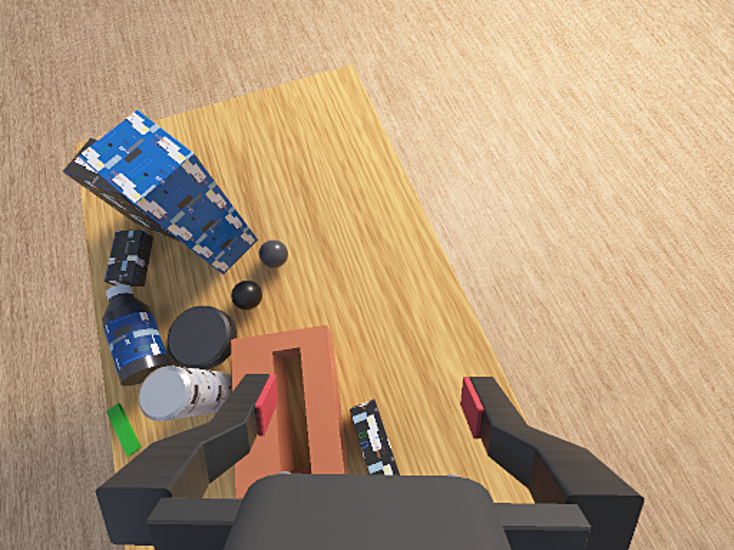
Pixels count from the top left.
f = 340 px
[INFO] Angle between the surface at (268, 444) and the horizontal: 0°
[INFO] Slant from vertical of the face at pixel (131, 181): 90°
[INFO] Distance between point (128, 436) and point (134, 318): 15.4cm
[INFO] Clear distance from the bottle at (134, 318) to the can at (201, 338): 0.7cm
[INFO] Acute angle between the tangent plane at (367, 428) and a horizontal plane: 0°
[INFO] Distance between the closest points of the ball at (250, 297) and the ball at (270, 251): 3.0cm
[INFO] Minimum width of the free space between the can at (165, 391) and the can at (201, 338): 0.7cm
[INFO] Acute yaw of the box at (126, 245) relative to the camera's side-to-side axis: 88°
